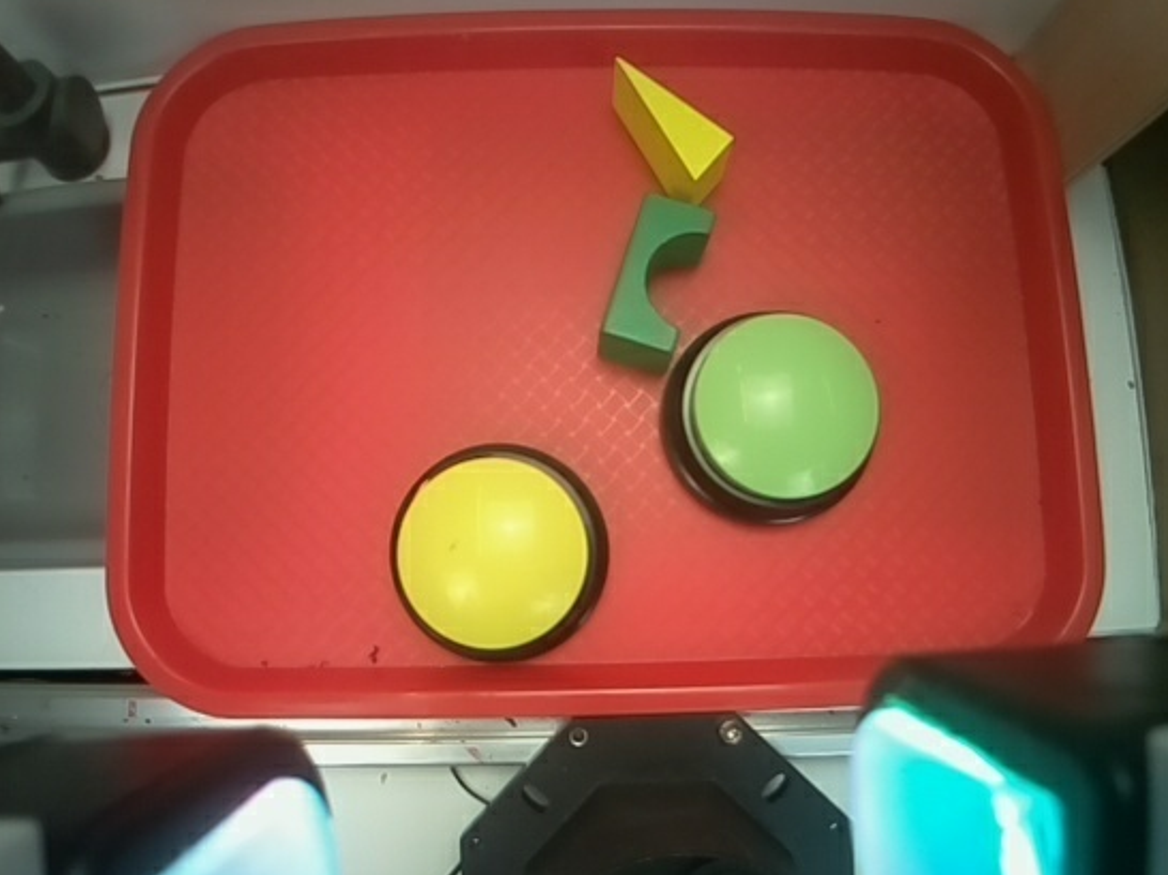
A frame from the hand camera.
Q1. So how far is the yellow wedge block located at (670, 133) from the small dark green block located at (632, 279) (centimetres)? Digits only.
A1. 6.1

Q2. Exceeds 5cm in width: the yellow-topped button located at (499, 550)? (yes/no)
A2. yes

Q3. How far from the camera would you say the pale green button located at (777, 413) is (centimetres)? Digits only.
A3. 26.7

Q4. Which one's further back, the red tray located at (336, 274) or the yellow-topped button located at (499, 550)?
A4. red tray

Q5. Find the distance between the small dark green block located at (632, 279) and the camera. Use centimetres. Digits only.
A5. 27.2

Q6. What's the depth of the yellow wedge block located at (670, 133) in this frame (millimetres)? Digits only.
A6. 273

